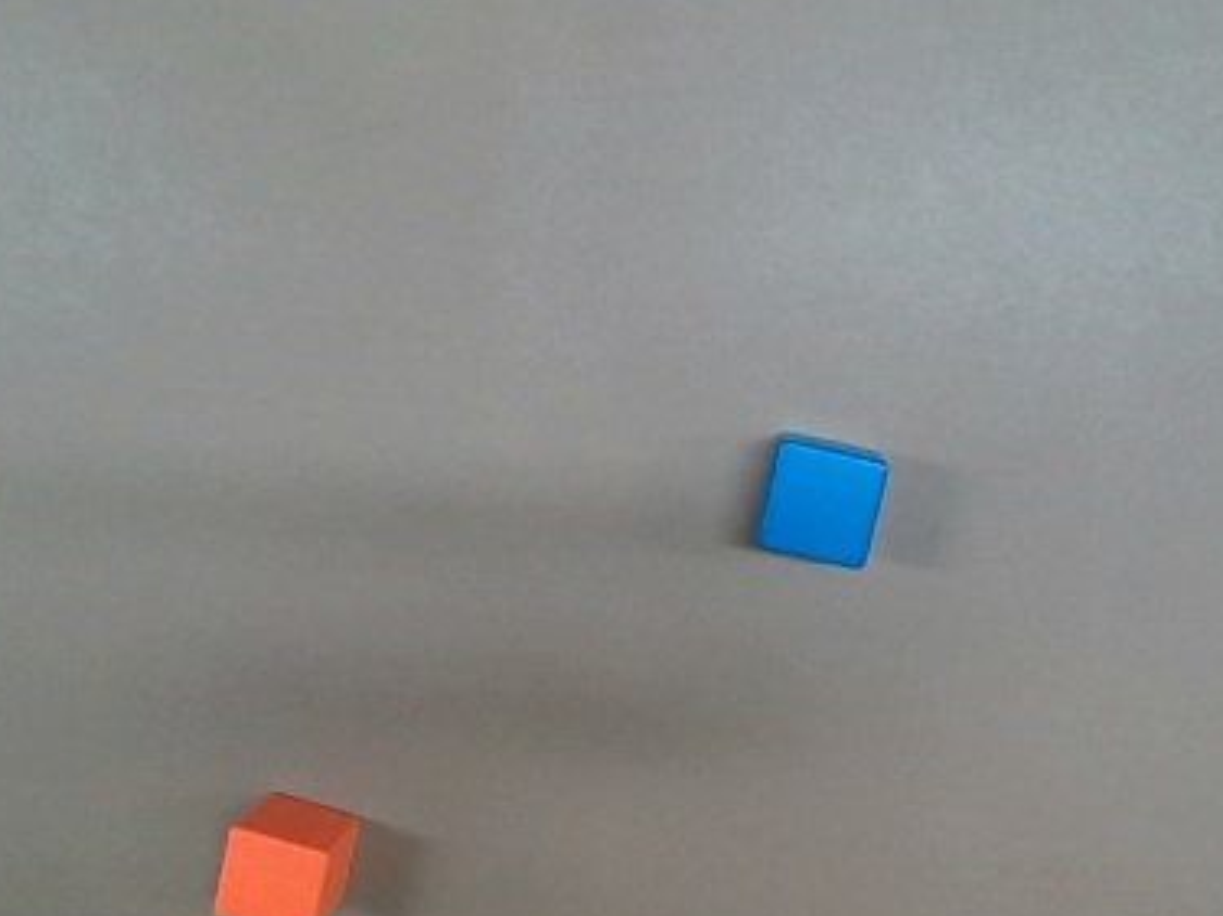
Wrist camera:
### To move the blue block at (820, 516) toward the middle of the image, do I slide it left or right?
left

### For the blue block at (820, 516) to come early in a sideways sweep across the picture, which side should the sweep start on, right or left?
right

